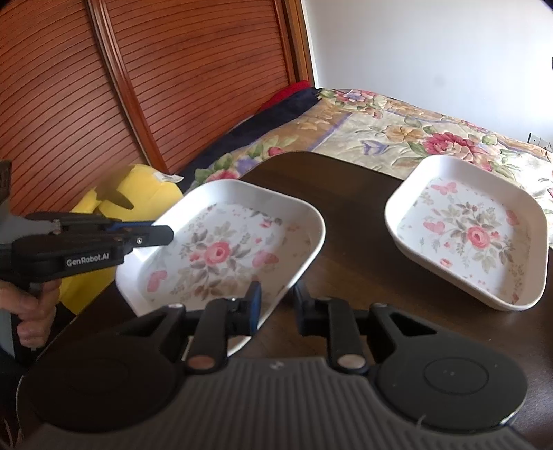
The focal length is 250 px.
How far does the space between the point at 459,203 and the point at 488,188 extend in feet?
0.150

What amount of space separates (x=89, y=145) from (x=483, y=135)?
1376 mm

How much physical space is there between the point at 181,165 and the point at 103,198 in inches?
13.70

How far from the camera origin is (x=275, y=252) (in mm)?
186

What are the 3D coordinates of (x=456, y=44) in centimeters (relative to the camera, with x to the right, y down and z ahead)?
(113.1, -117.2, 100.2)

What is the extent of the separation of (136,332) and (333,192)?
21.2 centimetres

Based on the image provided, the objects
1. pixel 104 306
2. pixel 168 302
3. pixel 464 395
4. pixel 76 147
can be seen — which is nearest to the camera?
pixel 464 395

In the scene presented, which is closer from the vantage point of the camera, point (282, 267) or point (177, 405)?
point (177, 405)

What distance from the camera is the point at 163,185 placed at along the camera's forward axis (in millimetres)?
489

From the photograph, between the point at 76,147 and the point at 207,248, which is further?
the point at 76,147

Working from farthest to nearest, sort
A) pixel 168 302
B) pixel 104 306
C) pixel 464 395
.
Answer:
pixel 104 306 > pixel 168 302 > pixel 464 395

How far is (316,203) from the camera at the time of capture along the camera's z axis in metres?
0.237

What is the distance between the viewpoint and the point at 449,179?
0.725 ft

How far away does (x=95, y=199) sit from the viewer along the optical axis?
43.4cm

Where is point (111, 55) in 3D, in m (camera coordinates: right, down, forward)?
(-0.425, -0.443, 0.437)

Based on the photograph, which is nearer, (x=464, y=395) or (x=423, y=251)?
(x=464, y=395)

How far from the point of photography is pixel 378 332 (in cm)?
7.5

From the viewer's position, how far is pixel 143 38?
0.482 metres

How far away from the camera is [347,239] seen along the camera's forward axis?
0.655ft

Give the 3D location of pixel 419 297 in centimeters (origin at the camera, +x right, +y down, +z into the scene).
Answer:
(9.6, 4.6, 15.1)

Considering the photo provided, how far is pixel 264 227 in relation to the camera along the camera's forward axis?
0.668 feet

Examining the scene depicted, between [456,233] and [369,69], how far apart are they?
6.222 ft

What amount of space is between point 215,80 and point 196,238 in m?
0.726
